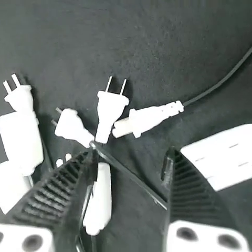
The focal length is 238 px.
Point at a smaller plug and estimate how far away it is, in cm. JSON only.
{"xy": [72, 126], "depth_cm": 19.4}
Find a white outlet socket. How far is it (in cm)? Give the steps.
Pixel: (234, 155)
Endpoints: (224, 131), (244, 180)
Size in the image = √((244 − 224)² + (180 − 131)²) = 53 px
Actual size ≈ 3.1 cm
Depth = focal length × actual size / size in the image = 238 × 3.1 / 53 = 13.9 cm
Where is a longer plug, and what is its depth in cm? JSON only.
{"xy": [17, 98], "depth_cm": 22.1}
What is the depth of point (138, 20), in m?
0.173
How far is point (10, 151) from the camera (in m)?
0.211
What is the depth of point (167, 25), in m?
0.165
